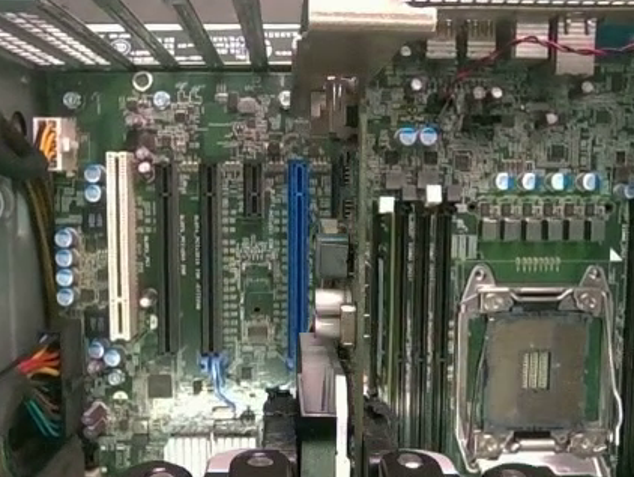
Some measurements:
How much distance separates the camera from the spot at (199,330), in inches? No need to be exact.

The camera is 11 in from the spot at (199,330).

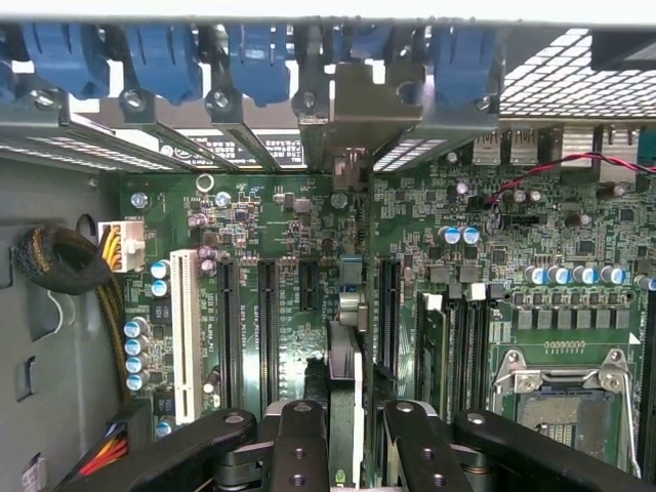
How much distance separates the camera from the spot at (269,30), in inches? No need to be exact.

The camera is 3 in from the spot at (269,30).

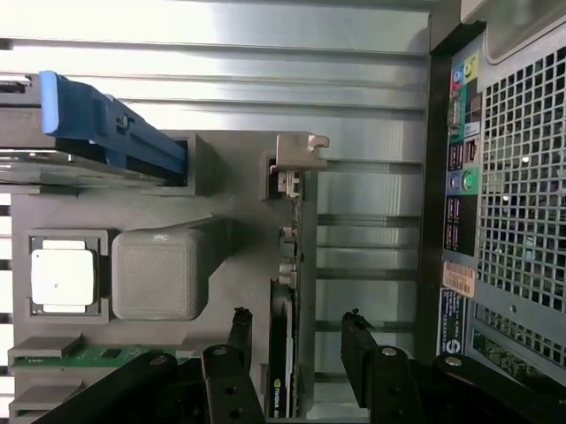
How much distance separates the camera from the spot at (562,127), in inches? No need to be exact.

The camera is 6 in from the spot at (562,127).

